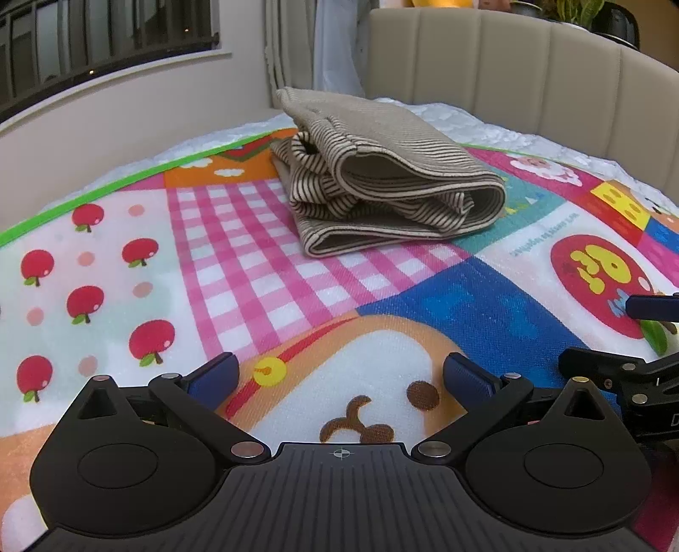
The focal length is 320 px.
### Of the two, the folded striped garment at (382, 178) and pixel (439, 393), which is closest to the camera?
Pixel (439, 393).

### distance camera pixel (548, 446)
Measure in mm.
Around 53 mm.

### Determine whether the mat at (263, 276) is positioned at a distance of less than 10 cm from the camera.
No.

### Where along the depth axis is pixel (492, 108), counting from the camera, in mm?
Around 672 mm.

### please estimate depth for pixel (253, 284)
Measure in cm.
Around 20.9 cm.

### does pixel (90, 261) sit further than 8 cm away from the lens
Yes.

